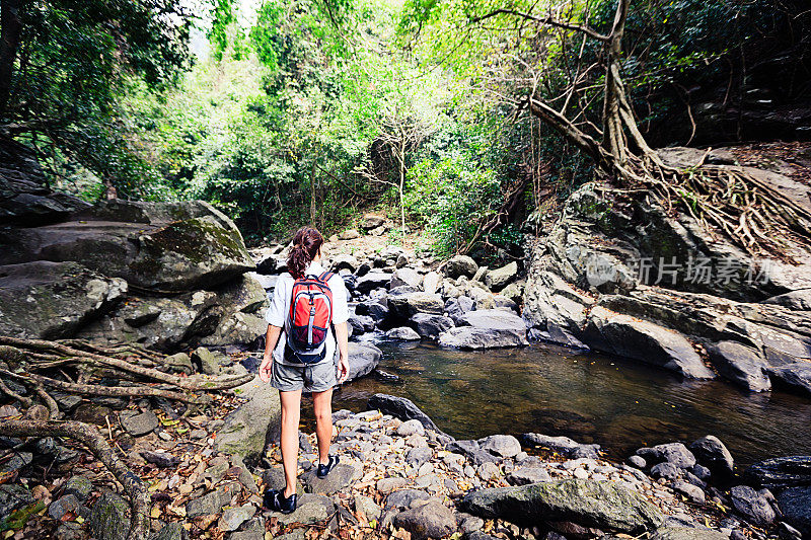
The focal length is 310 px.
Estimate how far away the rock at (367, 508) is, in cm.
233.0
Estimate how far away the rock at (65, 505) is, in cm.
178.1
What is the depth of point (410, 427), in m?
3.76
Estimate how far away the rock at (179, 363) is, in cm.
380.9
